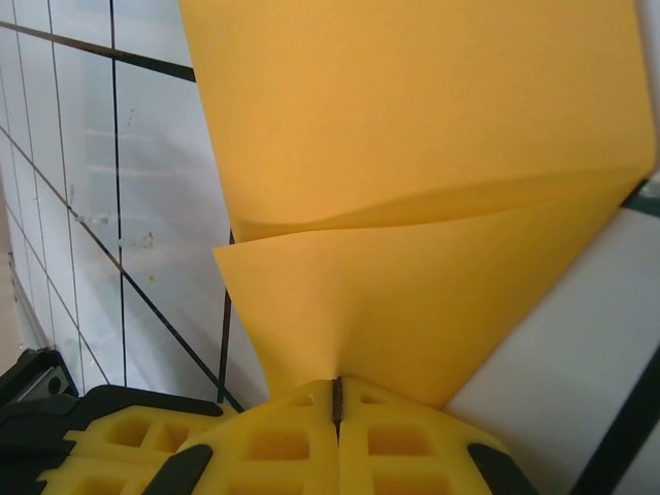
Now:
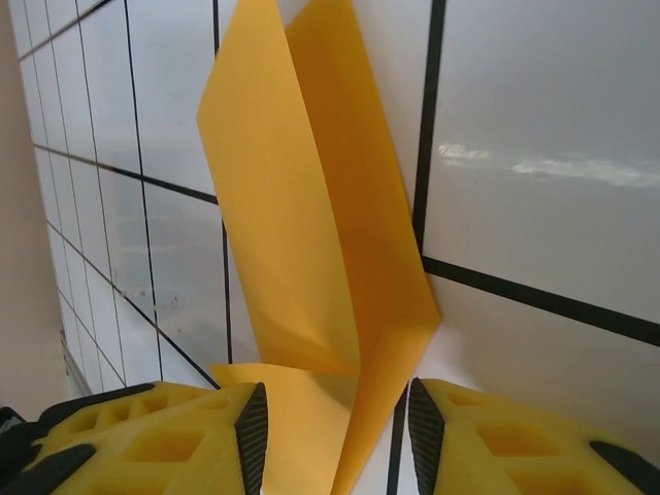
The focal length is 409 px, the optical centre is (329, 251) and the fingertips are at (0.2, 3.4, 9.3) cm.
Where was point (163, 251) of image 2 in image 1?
[137, 175]
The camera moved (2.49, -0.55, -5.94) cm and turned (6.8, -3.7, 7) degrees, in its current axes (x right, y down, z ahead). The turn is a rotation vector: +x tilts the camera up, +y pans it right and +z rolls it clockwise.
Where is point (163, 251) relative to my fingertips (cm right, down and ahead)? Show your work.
Match in image 1: (137, 175)
Lens distortion: small
With the camera's turn undone = (137, 175) rotated by (-6.8, 3.7, -7) degrees = (166, 247)
Shift in y = 247 - 251 = -4 px, too small to triangulate
Estimated depth: about 23.8 cm
Right of the camera = (x - centre x) * depth / focal length = (163 - 329) * 23.8 / 409 = -9.7 cm
Down from the camera = (y - centre y) * depth / focal length = (251 - 251) * 23.8 / 409 = 0.0 cm
From the fingertips = (right, down, depth) - fingertips = (-9.7, 0.0, 23.8) - (0.2, 3.4, 9.3) = (-9.9, -3.4, 14.5) cm
Would the fingertips close on that exact spot? no
